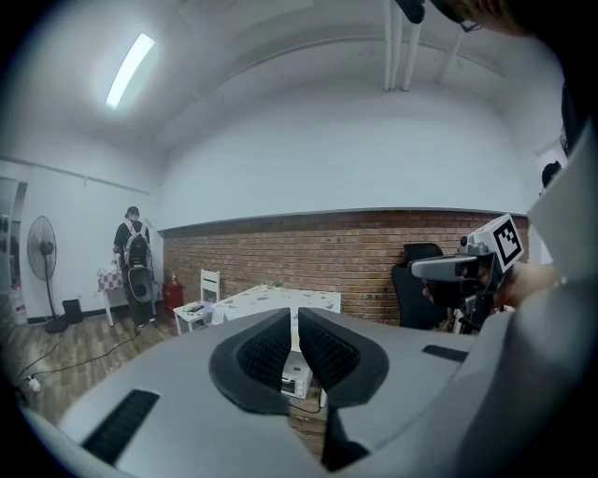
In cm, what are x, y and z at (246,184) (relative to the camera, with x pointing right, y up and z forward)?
(-48.9, 55.7, 130.6)

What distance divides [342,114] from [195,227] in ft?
7.32

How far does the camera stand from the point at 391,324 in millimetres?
941

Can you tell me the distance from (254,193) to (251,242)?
1.602 ft

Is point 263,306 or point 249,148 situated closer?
point 263,306

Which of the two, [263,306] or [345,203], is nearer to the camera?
[263,306]

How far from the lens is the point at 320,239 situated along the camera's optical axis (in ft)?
3.90

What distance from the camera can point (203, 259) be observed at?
65.47 inches

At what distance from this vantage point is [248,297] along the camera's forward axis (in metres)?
1.01

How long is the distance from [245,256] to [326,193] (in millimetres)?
1010

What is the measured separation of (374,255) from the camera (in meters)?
1.04

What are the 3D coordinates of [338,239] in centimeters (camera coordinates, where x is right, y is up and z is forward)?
(35.8, 0.6, 113.7)

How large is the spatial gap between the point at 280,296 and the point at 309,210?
28.10 inches

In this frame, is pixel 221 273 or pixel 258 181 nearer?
pixel 258 181

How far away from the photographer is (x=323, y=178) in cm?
106.1

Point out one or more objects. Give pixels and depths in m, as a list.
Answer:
- table [280,301]: 0.957 m

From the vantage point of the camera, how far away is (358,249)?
1.08 metres

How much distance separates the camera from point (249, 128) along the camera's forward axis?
1.36 m
